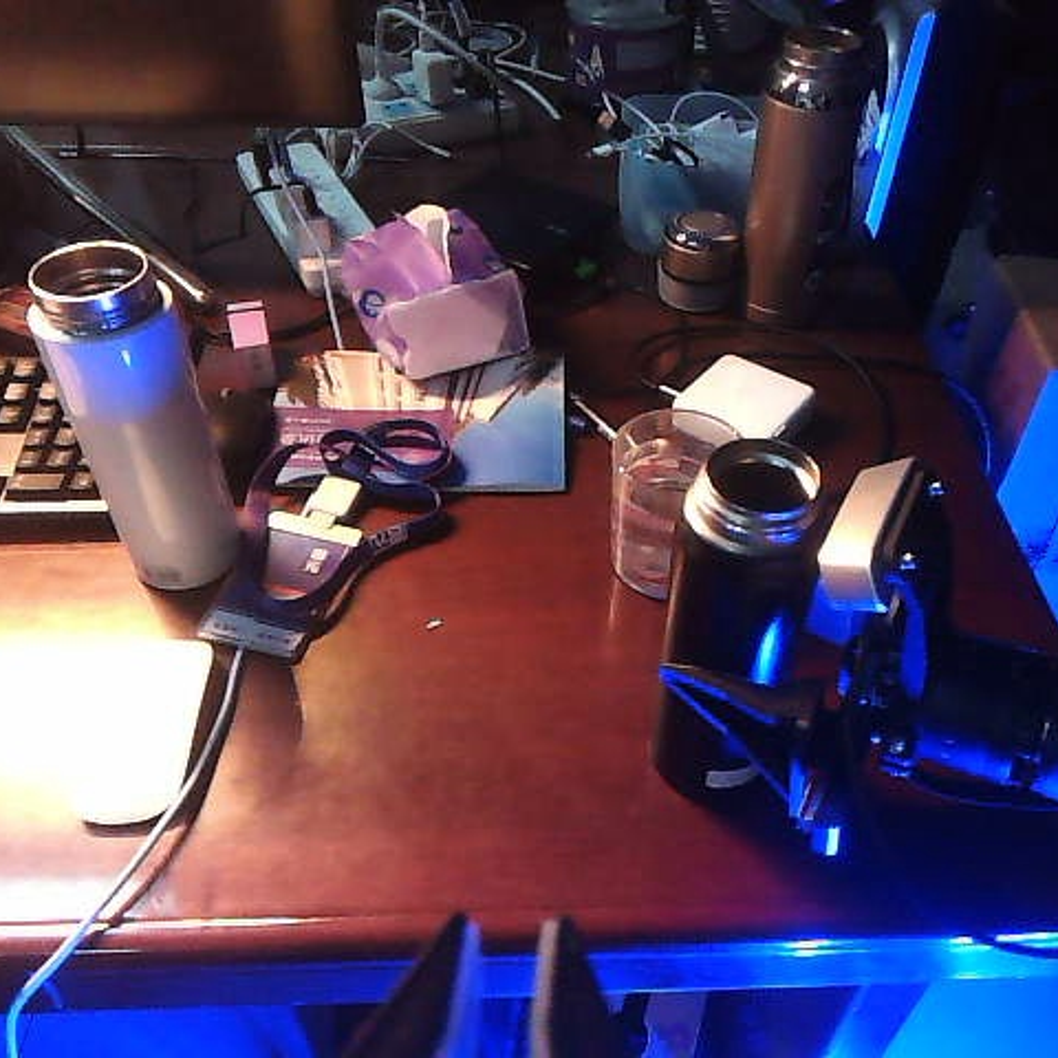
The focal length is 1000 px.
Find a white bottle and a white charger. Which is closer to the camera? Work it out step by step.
White bottle: pixel (133, 419), depth ~ 51.8 cm
White charger: pixel (741, 397), depth ~ 72.1 cm
Comparison: 51.8 < 72.1
Closer: white bottle
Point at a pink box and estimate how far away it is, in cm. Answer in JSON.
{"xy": [435, 298], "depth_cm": 70.3}
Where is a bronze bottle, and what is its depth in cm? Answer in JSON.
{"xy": [801, 146], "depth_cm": 74.1}
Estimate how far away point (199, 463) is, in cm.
56.4
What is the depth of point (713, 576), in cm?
41.0
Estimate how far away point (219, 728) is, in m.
0.534
